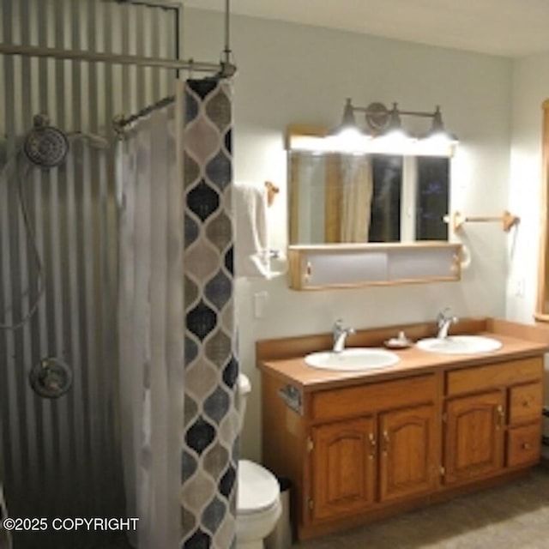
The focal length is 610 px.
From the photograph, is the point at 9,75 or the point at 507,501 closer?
the point at 9,75

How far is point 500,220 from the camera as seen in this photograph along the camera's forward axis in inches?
155

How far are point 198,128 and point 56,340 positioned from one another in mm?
1167

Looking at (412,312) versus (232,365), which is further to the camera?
(412,312)

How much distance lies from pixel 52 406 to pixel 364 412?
142cm

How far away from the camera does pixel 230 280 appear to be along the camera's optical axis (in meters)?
1.83

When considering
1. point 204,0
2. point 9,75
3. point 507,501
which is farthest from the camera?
point 507,501

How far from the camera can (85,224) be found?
2461 millimetres

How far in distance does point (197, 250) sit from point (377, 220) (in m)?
1.90

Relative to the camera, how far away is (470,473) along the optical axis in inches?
131

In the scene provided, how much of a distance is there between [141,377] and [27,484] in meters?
0.72

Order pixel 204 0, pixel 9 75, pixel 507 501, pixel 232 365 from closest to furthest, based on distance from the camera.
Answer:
1. pixel 232 365
2. pixel 9 75
3. pixel 204 0
4. pixel 507 501

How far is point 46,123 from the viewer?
2.35 metres

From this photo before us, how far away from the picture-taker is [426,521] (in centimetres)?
313

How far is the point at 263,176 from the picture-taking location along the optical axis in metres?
3.17

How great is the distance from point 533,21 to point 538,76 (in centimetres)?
68

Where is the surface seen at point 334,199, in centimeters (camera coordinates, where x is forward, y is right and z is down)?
(334, 33, -41)

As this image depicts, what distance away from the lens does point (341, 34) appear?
10.8 ft

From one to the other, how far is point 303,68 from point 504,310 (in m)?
2.08

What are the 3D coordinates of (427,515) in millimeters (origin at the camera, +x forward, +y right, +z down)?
(3186, 794, 1252)

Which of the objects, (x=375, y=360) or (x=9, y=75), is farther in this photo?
(x=375, y=360)

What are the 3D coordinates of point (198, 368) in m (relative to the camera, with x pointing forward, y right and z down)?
(1.83, -0.23, 0.28)

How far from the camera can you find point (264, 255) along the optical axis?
9.65 feet
